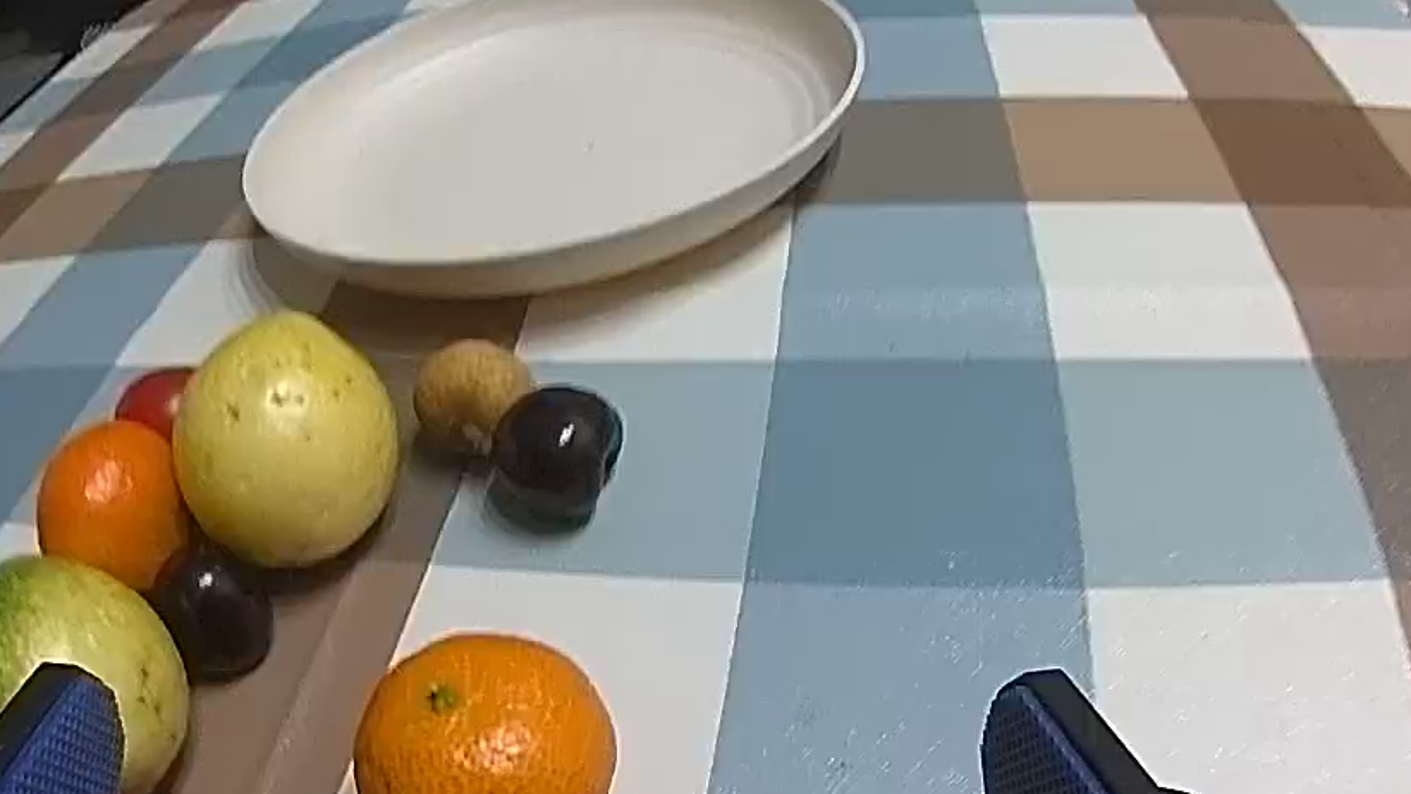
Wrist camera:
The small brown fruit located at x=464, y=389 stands 2 cm high.
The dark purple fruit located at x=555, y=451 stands 2 cm high.
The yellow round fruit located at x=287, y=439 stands 5 cm high.
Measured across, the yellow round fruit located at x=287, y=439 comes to 5 cm.
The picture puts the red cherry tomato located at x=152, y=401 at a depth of 24 cm.
